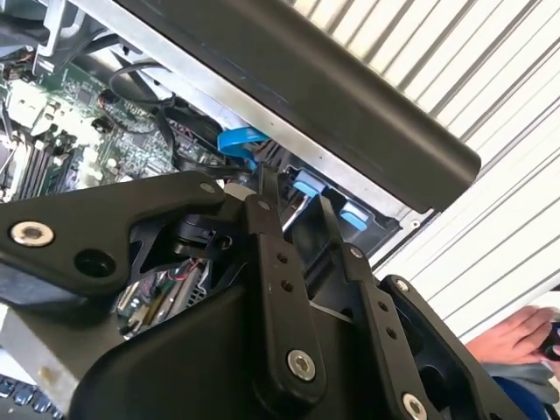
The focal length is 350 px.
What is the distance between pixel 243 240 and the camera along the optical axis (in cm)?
10.5

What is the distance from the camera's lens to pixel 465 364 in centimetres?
9.0

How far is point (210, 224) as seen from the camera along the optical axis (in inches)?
4.19

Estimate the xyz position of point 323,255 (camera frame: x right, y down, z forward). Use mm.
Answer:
(16, 17, 126)

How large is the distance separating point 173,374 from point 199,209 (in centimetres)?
5.2

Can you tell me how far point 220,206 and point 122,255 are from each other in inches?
1.67

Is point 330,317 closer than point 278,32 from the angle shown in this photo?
Yes

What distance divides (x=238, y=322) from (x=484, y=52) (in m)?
0.302

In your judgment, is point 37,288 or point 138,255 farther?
point 138,255

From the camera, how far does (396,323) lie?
0.299 feet

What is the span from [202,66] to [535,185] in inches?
12.93

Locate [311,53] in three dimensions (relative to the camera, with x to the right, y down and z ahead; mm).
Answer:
(14, -66, 147)

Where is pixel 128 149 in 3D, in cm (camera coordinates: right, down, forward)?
(-14.9, -5.9, 34.2)

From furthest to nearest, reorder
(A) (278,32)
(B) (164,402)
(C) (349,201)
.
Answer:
(C) (349,201)
(A) (278,32)
(B) (164,402)

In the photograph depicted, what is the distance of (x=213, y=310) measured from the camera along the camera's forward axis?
77 millimetres

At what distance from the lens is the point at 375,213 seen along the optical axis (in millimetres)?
194

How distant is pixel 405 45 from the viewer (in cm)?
27.8

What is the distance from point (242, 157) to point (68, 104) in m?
0.215

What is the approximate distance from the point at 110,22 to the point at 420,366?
175 millimetres

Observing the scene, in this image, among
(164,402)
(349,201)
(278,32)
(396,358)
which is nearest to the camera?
(164,402)

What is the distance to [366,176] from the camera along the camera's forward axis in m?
0.169

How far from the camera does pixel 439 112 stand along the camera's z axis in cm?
30.3
